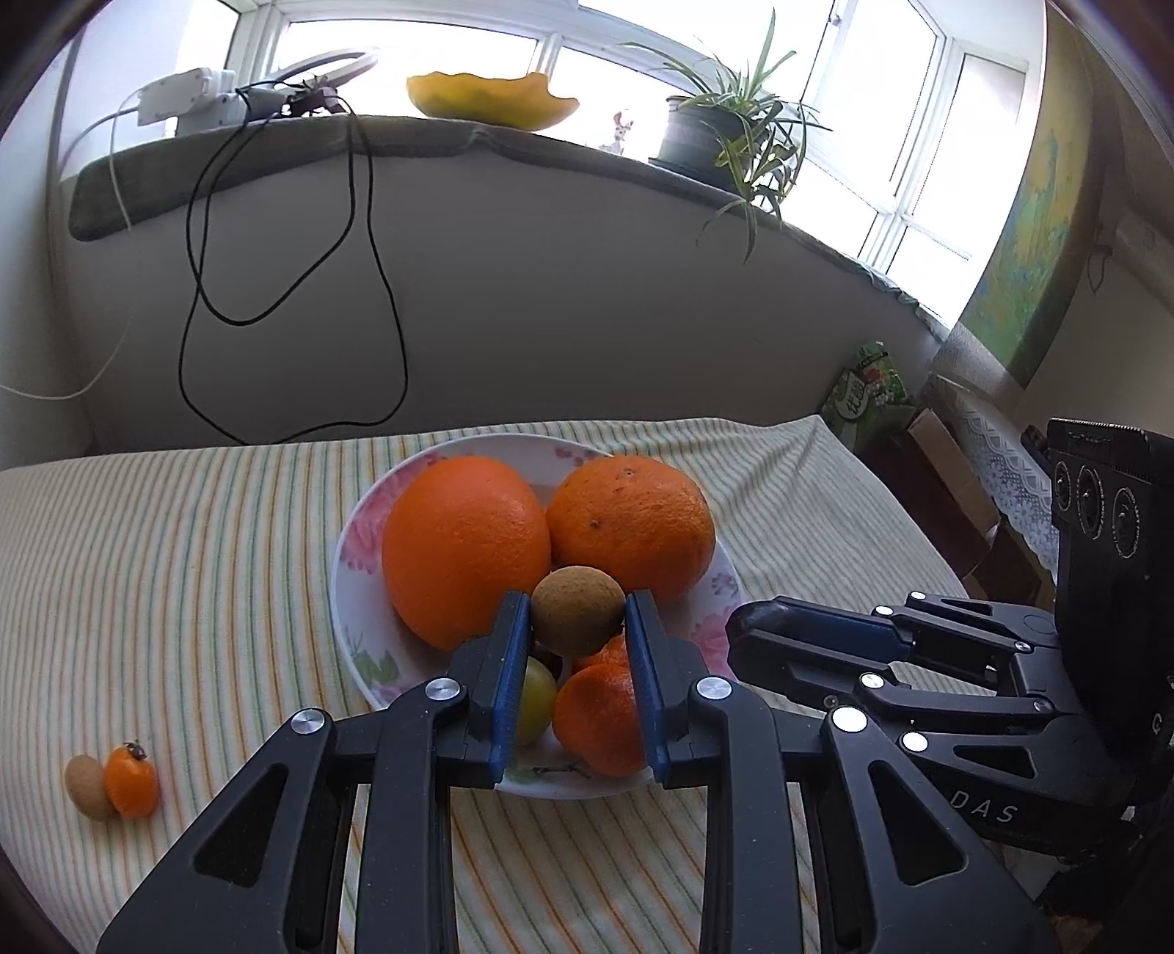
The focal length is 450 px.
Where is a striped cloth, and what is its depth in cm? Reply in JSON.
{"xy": [213, 551], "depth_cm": 16.5}
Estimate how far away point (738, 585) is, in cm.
20.1
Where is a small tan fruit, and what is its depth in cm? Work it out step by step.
Position in the image: (577, 607)
Edges: (578, 566), (578, 657)
Size in the image = 657 - 566 = 91 px
True size ≈ 2.5 cm
Depth = focal length * true size / size in the image = 450 * 2.5 / 91 = 12.4 cm
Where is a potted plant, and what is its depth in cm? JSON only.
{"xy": [735, 137], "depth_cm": 34.9}
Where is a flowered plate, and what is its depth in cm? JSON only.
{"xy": [385, 657], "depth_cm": 14.1}
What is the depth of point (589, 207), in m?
0.394
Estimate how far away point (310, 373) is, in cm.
39.9
